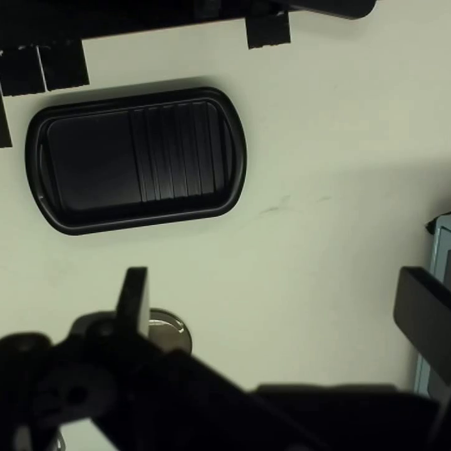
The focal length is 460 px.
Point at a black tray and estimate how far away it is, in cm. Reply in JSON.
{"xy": [135, 158], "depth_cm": 55.1}
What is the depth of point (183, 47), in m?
0.52
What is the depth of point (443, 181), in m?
0.59
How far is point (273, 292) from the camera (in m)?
0.63
